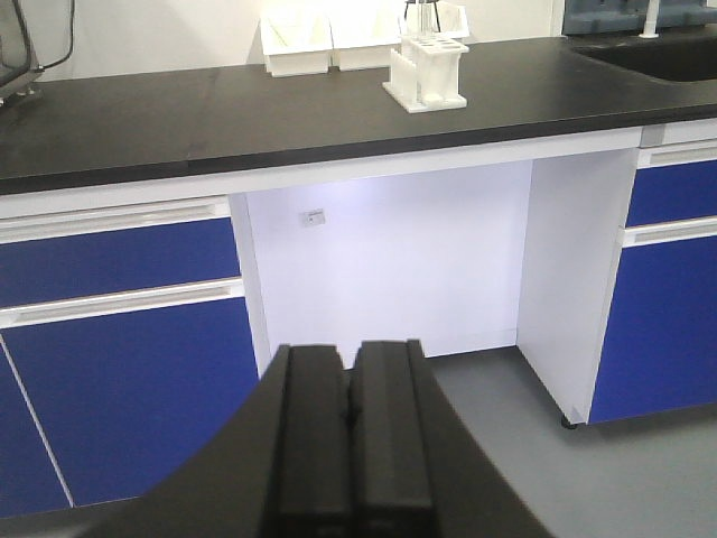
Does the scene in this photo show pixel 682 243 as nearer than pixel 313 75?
Yes

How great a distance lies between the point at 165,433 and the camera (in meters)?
1.044

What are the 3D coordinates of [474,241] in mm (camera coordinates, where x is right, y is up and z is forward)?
(318, 11, 1369)

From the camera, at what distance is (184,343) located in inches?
37.76

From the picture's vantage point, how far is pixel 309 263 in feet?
4.361

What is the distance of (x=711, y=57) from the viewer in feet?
4.534

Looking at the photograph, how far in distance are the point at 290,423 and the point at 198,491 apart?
2.4 cm

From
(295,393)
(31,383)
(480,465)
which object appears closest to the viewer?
(480,465)

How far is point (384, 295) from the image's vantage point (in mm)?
1402

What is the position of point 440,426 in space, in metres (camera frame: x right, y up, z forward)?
(0.015, -0.028, 0.087)

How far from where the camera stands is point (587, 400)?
1.186 meters

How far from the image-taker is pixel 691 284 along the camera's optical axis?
1046 mm

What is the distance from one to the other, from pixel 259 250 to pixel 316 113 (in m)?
0.433

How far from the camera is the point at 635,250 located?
0.994 meters

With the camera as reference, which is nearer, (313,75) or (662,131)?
(662,131)

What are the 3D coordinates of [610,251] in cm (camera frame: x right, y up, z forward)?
(48.6, -1.0, 102.3)

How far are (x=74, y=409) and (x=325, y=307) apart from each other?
1.987 feet

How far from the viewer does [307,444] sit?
8.7 centimetres

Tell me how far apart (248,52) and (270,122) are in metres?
0.606

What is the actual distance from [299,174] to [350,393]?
29.45 inches

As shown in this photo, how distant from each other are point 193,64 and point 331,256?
0.626 metres

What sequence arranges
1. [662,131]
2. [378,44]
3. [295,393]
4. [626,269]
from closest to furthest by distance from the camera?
1. [295,393]
2. [662,131]
3. [626,269]
4. [378,44]
